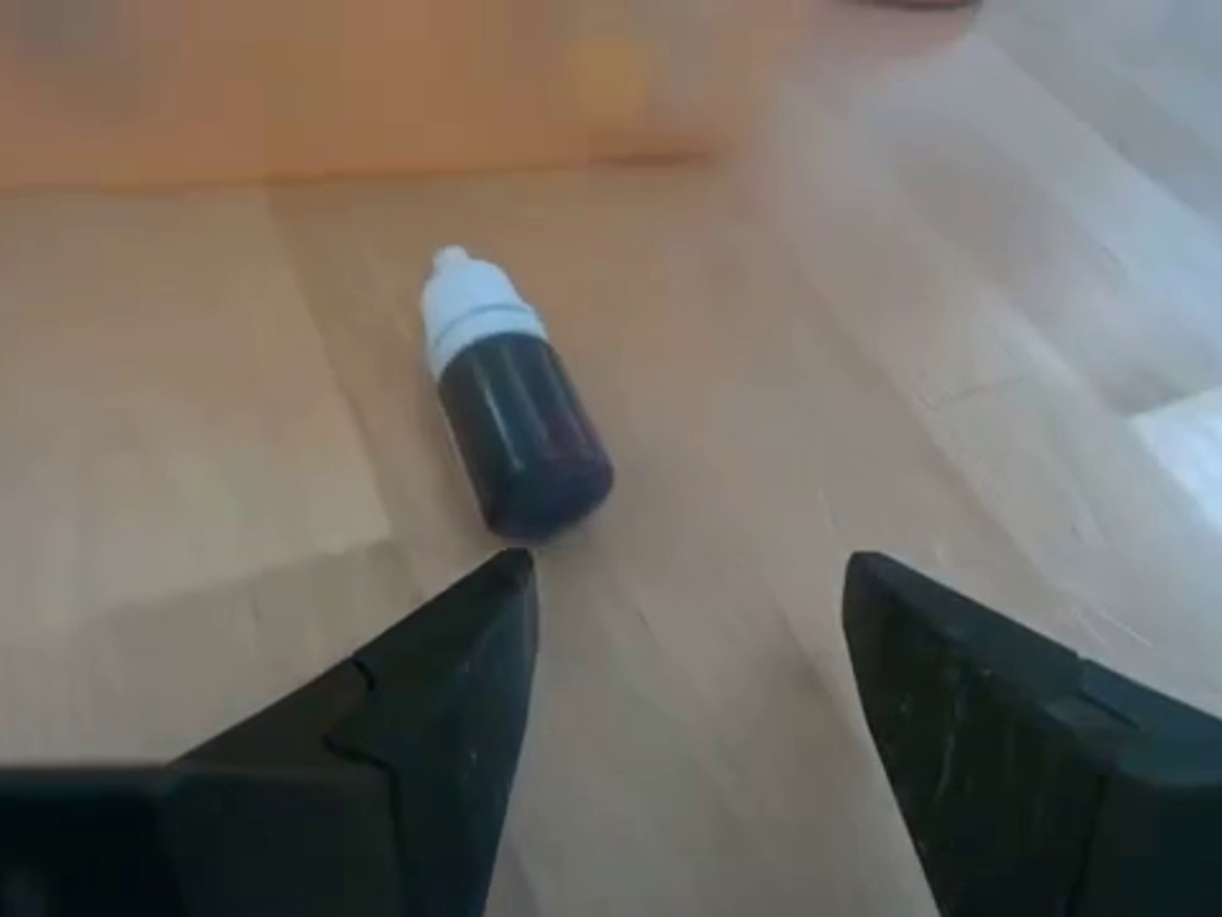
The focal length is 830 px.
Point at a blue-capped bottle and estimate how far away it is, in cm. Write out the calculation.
Position in the image: (535, 459)
Endpoints: (448, 417), (560, 362)
Size in pixels = sqrt((560 - 448)^2 + (417 - 362)^2) = 125 px
Physical size ≈ 1.6 cm
Depth = focal length * physical size / size in pixels = 830 * 1.6 / 125 = 10.6 cm
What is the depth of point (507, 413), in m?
0.102
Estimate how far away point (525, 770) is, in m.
0.093
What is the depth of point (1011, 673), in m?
0.072
